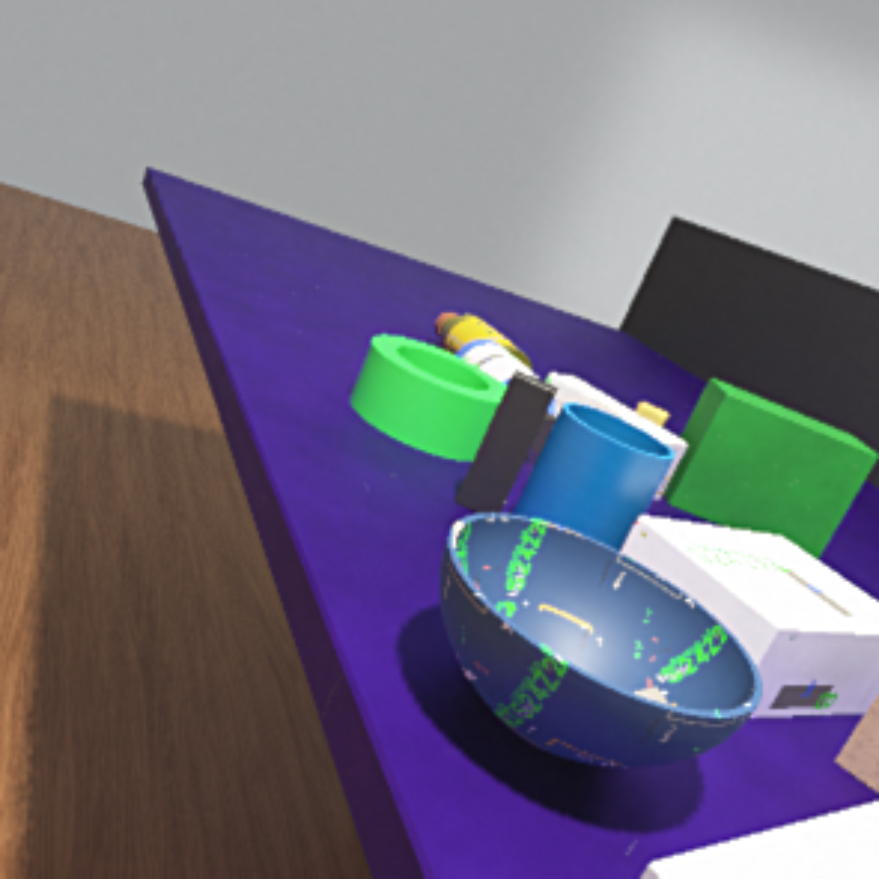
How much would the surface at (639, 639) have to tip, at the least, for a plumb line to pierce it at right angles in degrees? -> 57
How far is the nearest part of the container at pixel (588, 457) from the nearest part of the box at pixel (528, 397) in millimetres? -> 6
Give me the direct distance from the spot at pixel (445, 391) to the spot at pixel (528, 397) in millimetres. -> 95
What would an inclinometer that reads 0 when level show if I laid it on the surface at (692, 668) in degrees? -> 64
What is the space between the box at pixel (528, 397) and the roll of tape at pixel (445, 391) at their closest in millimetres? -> 63
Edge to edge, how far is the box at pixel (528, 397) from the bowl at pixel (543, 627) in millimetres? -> 124
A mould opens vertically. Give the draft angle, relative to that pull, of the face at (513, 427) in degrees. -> 0
